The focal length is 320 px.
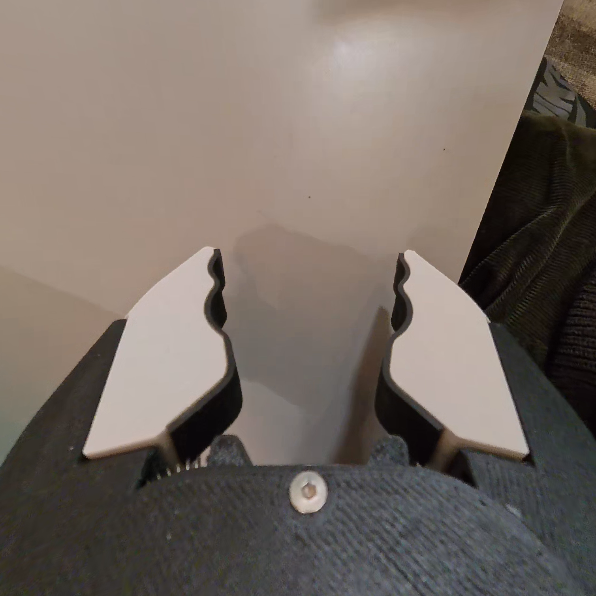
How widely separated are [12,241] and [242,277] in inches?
4.26

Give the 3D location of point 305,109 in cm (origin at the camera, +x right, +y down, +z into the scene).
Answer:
(0.5, -10.0, 16.2)

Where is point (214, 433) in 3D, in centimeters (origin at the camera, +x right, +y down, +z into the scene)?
(-1.8, 3.0, 7.5)

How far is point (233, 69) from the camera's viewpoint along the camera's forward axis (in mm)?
162

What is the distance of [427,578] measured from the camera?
0.143ft

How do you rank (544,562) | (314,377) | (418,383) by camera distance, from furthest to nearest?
(314,377) → (418,383) → (544,562)

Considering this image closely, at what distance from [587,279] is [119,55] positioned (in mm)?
309

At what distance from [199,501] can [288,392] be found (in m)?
0.10

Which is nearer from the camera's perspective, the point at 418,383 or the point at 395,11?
the point at 418,383

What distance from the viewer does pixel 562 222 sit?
8.41 inches

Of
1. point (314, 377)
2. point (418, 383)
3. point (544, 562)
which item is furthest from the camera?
point (314, 377)

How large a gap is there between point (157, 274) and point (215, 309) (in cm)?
7.0

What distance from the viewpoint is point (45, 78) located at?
0.526 feet

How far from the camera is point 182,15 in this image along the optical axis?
164mm

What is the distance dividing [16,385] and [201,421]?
133mm

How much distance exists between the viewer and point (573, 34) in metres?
0.92

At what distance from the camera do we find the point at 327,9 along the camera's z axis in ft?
0.54

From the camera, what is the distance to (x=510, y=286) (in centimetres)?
22.0

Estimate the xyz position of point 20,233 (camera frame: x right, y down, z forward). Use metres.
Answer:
(-0.130, -0.031, 0.156)

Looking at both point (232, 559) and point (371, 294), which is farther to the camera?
point (371, 294)

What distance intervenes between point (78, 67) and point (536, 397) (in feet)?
0.77

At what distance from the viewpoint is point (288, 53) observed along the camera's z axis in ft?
0.54
